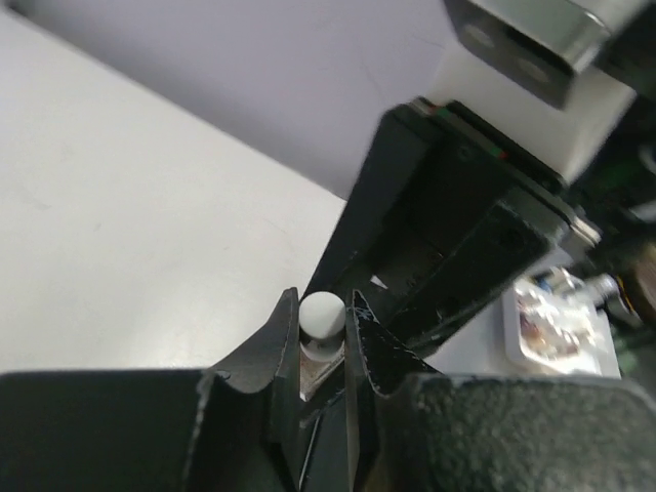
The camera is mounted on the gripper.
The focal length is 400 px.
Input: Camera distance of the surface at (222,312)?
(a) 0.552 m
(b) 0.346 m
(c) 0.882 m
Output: a
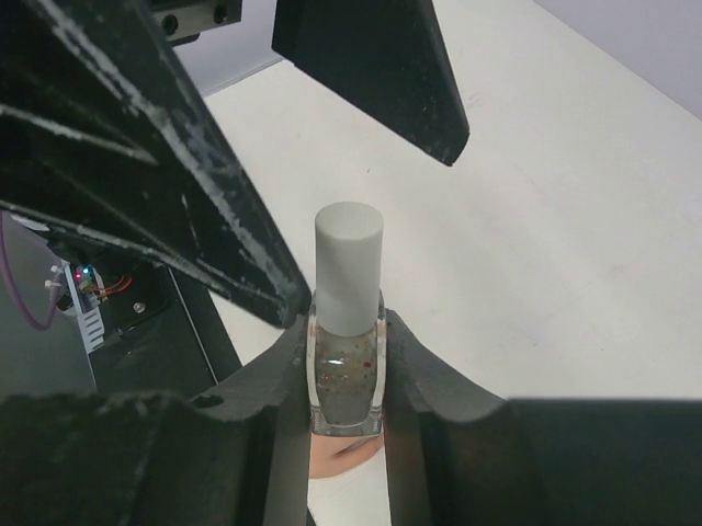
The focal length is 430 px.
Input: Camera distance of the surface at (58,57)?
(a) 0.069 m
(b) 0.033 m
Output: a
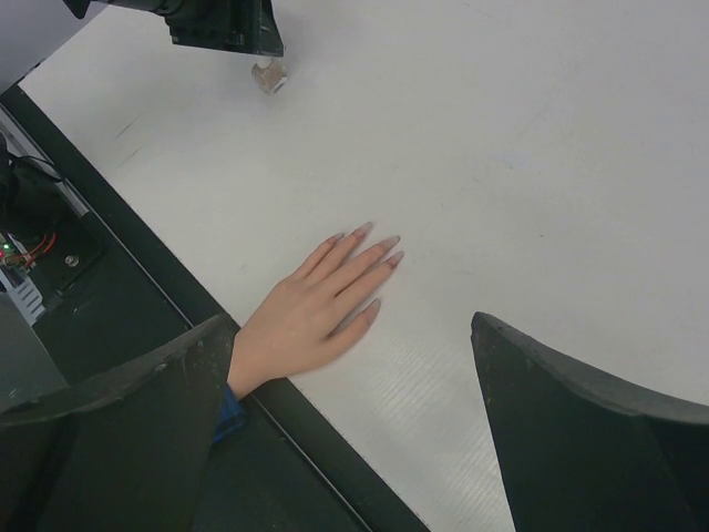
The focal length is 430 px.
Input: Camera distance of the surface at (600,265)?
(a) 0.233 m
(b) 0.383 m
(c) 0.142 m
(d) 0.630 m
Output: b
